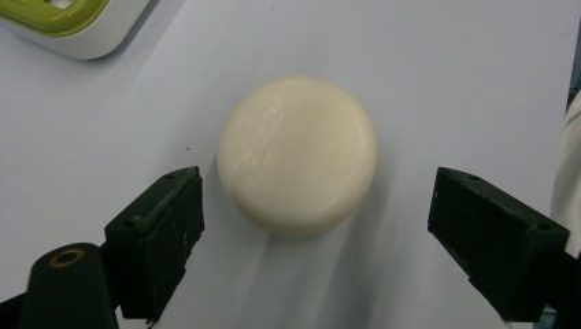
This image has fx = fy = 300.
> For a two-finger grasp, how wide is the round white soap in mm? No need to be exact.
about 62 millimeters
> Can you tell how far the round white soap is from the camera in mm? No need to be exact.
about 115 millimeters
